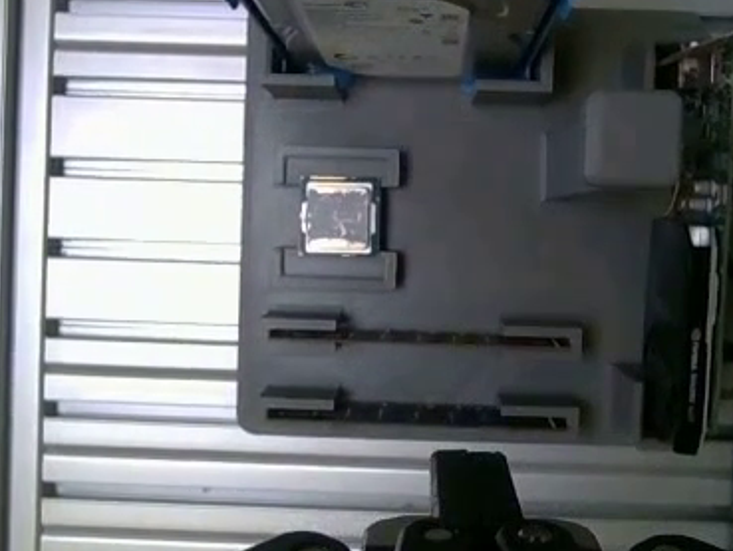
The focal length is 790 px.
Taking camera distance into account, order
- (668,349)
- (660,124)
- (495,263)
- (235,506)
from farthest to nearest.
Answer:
(235,506) > (495,263) > (668,349) > (660,124)

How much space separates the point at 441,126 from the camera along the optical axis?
0.364 metres

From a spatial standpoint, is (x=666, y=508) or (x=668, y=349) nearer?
(x=668, y=349)

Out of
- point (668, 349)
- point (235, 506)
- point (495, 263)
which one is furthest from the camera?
point (235, 506)

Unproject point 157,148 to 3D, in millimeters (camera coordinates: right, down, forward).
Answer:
(-100, -62, 383)

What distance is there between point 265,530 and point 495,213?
19.0 cm

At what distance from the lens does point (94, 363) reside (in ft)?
1.288

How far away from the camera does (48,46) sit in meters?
0.383

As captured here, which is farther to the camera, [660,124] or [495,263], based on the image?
[495,263]

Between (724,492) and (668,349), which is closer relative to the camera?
(668,349)

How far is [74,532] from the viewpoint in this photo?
0.399 metres

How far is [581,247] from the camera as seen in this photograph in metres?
0.364

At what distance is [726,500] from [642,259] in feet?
0.411

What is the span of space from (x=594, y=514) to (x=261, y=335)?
18.1 cm

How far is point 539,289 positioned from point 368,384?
0.302 feet

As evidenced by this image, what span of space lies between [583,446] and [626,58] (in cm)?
18.4

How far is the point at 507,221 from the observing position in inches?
14.38

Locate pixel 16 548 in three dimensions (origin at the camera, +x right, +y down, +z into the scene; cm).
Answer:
(-17.1, 13.3, 40.0)

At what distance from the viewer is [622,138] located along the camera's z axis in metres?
0.227

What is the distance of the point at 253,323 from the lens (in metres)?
0.375

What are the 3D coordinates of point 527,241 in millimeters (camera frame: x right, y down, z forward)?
(76, -16, 365)

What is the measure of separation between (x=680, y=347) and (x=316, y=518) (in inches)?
7.63

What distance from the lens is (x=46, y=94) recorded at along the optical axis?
385mm
